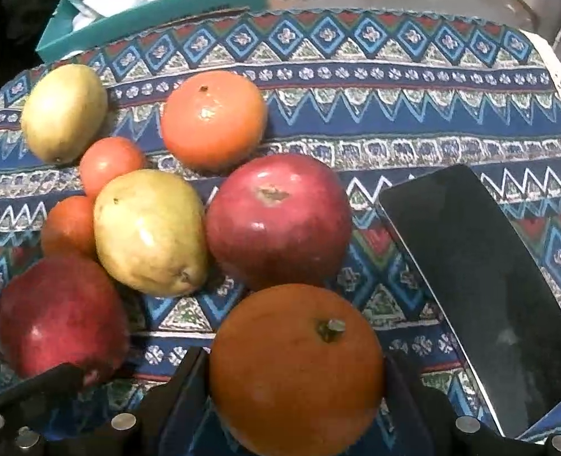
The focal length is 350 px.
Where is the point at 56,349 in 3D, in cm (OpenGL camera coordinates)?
(-9.6, -4.8, -11.8)

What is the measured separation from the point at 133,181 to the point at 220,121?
6.0 cm

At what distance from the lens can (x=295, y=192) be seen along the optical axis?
0.482ft

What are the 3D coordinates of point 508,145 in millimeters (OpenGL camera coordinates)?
(165, 65, -209)

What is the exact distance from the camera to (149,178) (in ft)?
0.524

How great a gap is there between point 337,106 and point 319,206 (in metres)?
0.126

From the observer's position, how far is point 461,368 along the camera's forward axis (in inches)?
5.93

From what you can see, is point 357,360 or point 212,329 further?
point 212,329

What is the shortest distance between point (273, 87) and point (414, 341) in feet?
0.663

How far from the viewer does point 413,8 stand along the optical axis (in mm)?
951

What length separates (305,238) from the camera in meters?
0.146

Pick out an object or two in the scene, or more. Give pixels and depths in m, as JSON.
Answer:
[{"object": "stemmed orange", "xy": [296, 371], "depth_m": 0.089}, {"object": "patterned tablecloth", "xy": [422, 93], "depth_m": 0.239}, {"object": "dark phone", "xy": [478, 294], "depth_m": 0.160}]

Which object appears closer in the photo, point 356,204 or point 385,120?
point 356,204

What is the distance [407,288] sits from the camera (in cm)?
17.8

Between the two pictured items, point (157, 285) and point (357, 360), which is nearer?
point (357, 360)

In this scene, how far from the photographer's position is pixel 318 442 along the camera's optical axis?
0.280ft

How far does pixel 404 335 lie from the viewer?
6.49 inches

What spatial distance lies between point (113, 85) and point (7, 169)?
122 mm
